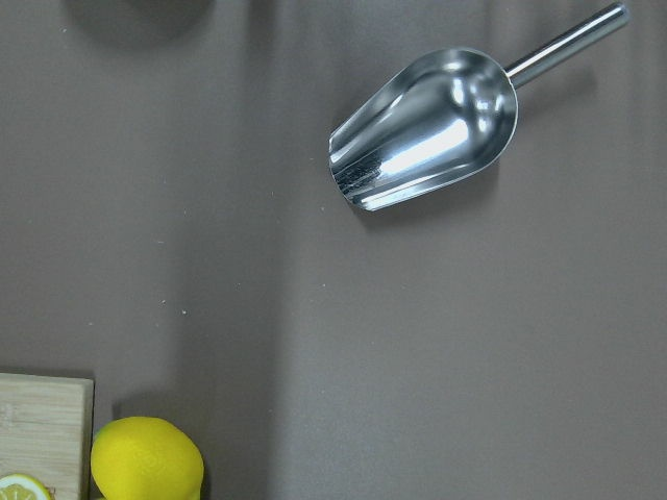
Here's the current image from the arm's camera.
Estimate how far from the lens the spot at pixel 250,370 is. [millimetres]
The camera is 402 millimetres from the spot at pixel 250,370.
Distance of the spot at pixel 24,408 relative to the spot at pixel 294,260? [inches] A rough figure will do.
roughly 10 inches
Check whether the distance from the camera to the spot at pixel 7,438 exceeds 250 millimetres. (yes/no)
Yes
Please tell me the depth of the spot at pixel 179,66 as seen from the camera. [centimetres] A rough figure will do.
41 centimetres or so.
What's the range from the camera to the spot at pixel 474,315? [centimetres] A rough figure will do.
Close to 40 centimetres.
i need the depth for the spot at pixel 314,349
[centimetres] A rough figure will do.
Approximately 40 centimetres.
